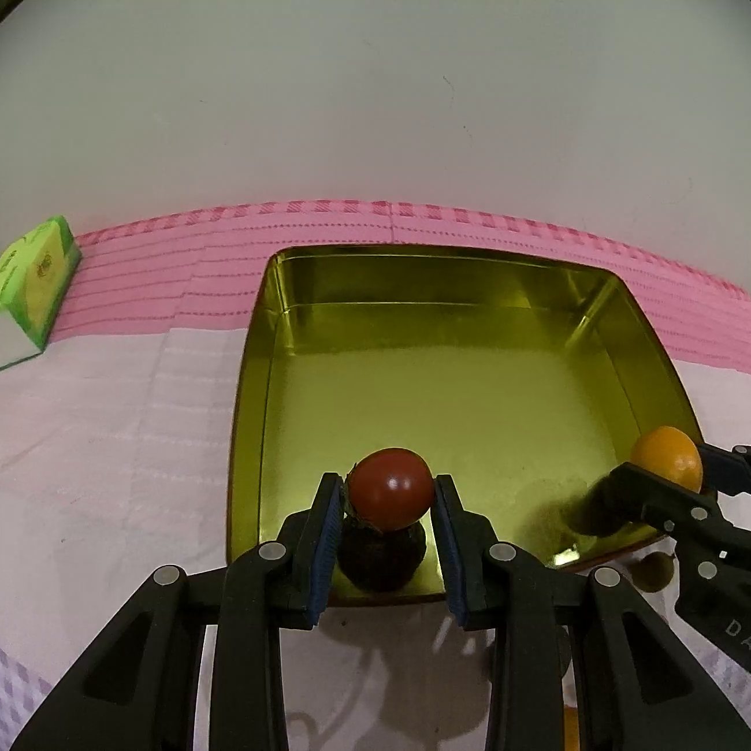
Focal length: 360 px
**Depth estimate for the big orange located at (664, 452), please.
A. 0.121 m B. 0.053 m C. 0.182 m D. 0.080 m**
A.

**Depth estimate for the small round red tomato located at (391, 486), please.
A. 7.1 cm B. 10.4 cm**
B.

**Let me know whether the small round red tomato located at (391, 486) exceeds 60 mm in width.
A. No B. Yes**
A.

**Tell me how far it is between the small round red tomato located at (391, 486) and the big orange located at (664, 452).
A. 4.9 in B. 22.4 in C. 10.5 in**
A.

